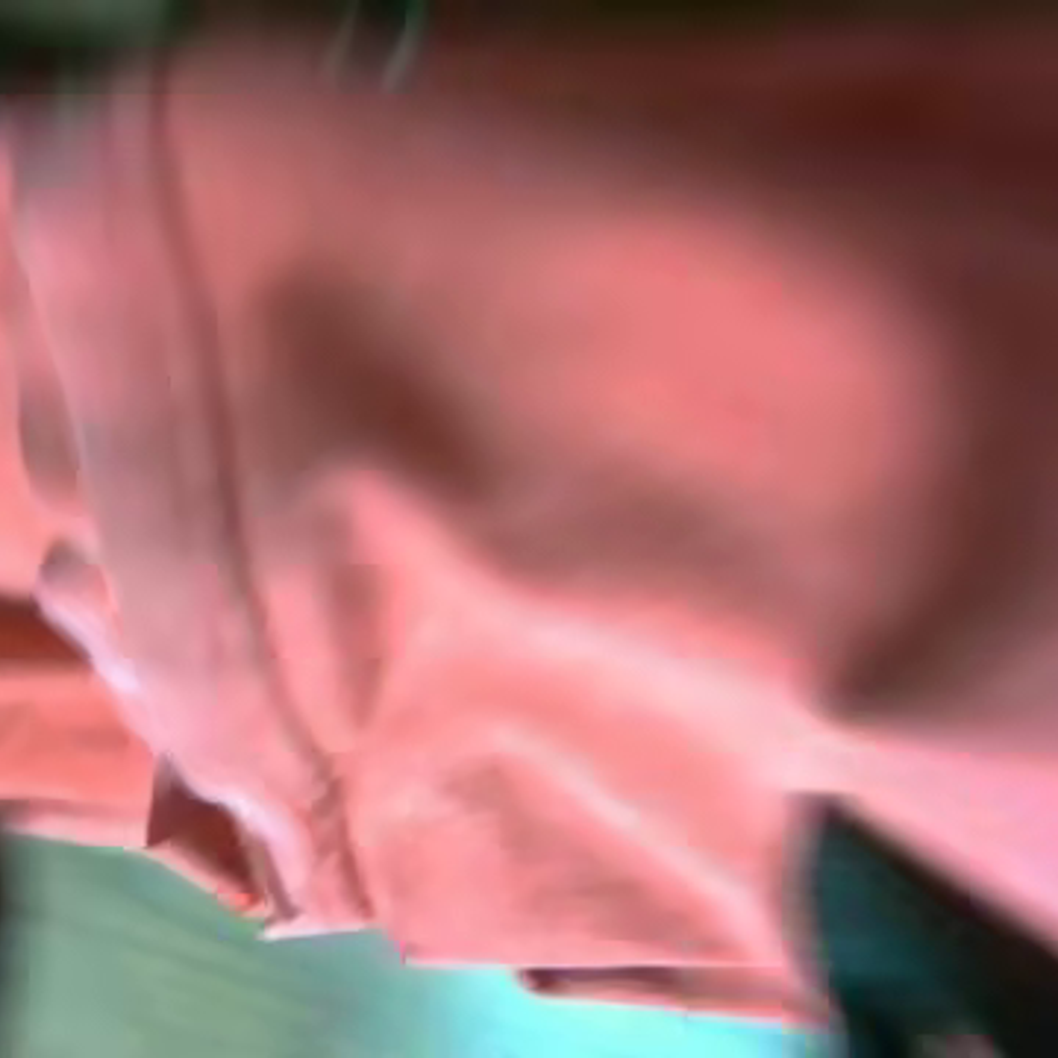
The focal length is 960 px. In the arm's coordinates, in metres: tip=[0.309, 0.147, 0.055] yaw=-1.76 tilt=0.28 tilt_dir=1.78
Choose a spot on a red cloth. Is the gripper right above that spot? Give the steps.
Red cloth: at (492, 589)
Spot straight below the gripper: (509, 537)
Gap right in the image ~ -0.002 m
Gap up in the image ~ -0.009 m
Image right, in the arm's axes = (cos(yaw), sin(yaw)) = (cos(-1.76), sin(-1.76)) = (-0.188, -0.982)
Image up, in the arm's axes = (-sin(yaw), cos(yaw)) = (0.982, -0.188)
Move = gap right * image right + gap up * image up = -0.002 * (-0.188, -0.982) + (-0.009) * (0.982, -0.188) = (-0.008, 0.004) m
New position = tip + move = (0.309, 0.147) + (-0.008, 0.004) = (0.301, 0.151) m
Distance to move = sqrt((-0.008)**2 + 0.004**2) = 0.009 m
Lined up (within 0.02 m)? 0.009 < 0.02, so yes
